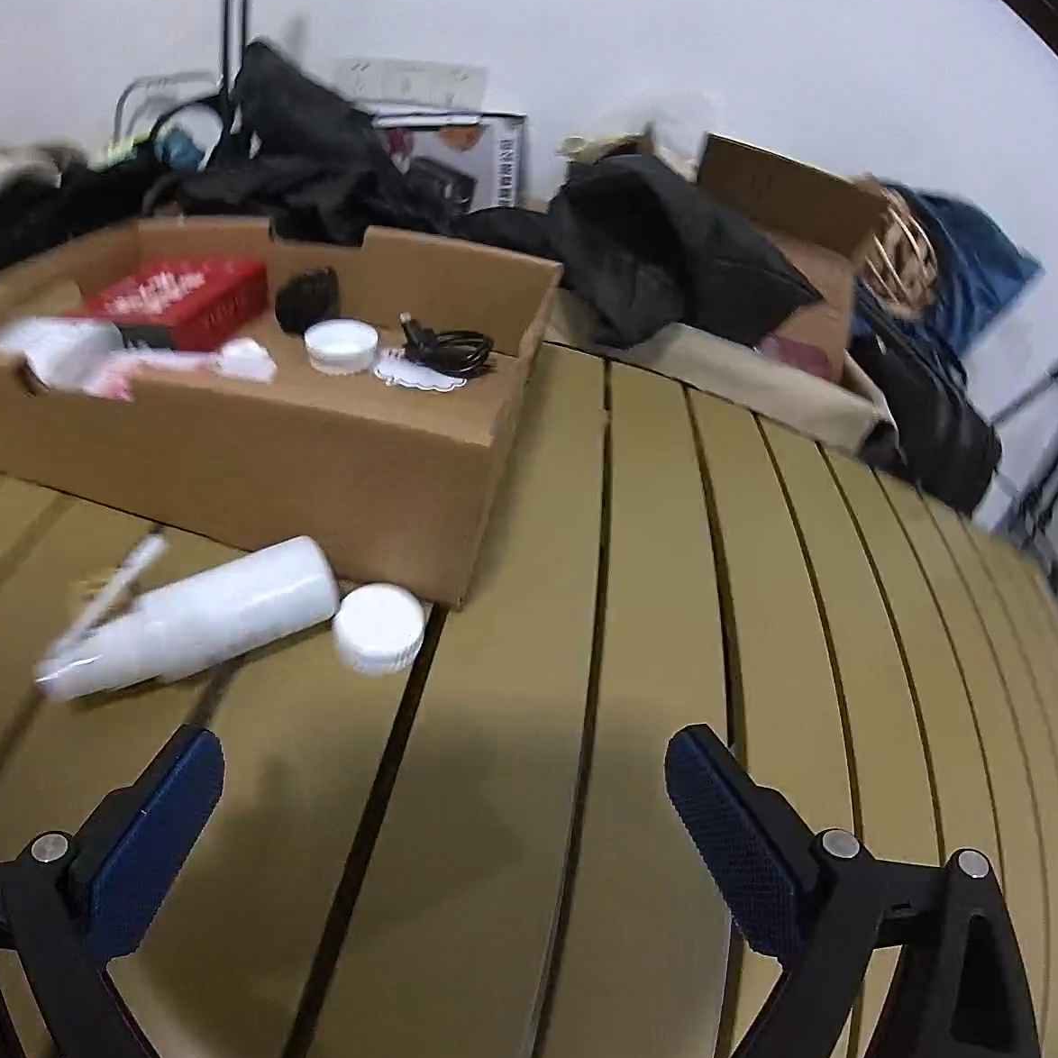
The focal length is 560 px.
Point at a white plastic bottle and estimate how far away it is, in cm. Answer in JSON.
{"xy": [196, 624], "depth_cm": 14.7}
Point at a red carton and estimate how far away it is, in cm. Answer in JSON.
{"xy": [191, 305], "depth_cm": 26.7}
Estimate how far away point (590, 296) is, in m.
0.35
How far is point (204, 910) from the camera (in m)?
0.12
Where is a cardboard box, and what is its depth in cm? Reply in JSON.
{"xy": [387, 473], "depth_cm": 15.6}
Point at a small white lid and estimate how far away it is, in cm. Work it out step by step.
Position in the image: (381, 619)
Opposite edges: (332, 629), (424, 629)
Size in the image = 424 - 332 = 92 px
Physical size: about 2.9 cm
Depth = focal length * physical size / size in the image = 560 * 2.9 / 92 = 17.7 cm
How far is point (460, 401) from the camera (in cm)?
28.2
